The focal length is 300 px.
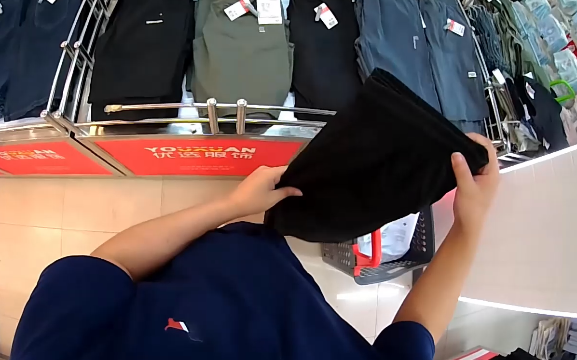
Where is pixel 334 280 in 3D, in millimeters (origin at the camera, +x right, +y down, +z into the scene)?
(272, 565, 1616)

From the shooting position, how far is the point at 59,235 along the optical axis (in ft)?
3.96

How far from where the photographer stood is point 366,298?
1.55 meters

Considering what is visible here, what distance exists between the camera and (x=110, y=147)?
895mm

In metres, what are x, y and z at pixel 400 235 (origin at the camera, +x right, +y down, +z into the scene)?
(0.473, 0.225, 1.162)

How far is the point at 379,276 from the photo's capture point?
1044 mm

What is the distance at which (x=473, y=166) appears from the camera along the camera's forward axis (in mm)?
319

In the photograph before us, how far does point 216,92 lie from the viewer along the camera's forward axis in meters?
0.74

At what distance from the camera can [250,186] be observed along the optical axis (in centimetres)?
48.7

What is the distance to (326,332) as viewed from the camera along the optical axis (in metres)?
0.32

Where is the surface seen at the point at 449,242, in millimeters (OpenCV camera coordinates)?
(238, 86, 382)

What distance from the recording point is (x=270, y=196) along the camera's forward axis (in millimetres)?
506
